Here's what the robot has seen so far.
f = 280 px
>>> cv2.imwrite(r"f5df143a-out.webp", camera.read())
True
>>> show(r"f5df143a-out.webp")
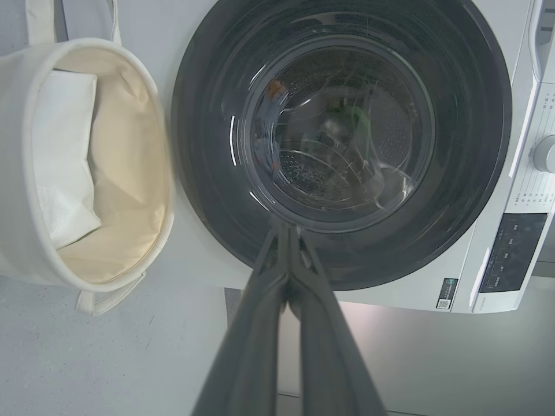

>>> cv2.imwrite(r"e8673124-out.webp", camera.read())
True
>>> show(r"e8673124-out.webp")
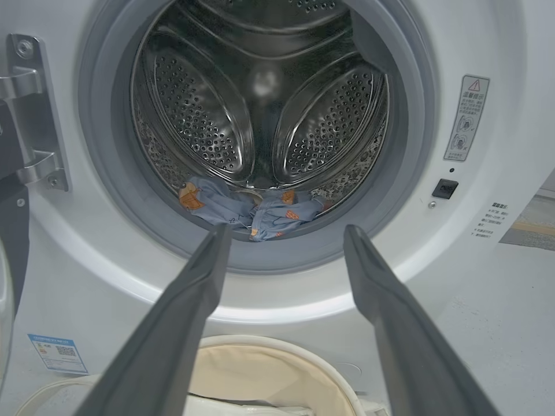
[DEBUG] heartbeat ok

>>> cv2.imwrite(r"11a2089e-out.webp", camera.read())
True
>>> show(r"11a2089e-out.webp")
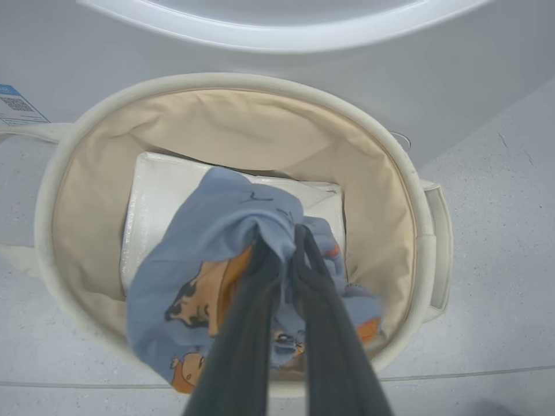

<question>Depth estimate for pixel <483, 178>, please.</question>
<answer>That's 53.1 centimetres.</answer>
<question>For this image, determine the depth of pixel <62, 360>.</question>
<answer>I'd estimate 39.1 centimetres.</answer>
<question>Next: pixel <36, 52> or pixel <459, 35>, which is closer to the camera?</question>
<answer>Should be pixel <459, 35>.</answer>
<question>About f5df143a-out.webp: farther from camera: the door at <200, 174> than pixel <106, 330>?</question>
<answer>Nope.</answer>
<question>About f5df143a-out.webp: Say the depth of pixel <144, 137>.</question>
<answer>Pixel <144, 137> sits about 41.2 centimetres away.</answer>
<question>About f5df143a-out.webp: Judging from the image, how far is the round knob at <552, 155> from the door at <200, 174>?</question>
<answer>Looks like 53.8 centimetres.</answer>
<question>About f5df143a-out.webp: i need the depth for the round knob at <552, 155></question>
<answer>I'd estimate 39.1 centimetres.</answer>
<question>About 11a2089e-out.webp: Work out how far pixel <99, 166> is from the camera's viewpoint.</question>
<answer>About 27.1 centimetres from the camera.</answer>
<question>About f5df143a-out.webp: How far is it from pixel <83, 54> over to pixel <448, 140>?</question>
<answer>~44.9 centimetres</answer>
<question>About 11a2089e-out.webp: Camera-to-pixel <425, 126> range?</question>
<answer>30.2 centimetres or so.</answer>
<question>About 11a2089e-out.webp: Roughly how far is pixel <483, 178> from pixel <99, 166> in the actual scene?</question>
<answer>Around 62.9 centimetres, point to point.</answer>
